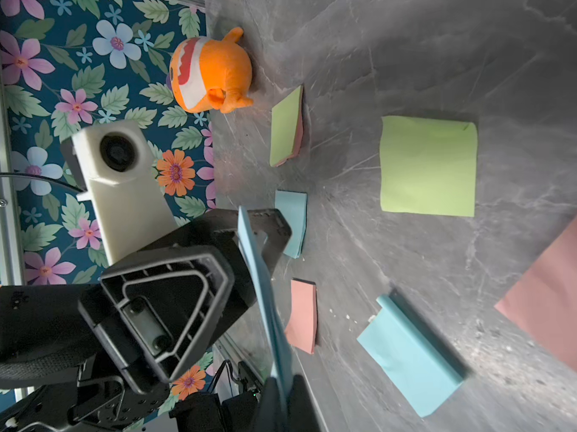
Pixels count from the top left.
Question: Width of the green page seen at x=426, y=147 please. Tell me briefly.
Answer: Around 7.1 cm, I'd say.

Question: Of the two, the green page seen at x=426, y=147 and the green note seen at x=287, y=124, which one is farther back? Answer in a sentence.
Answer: The farther one is the green note.

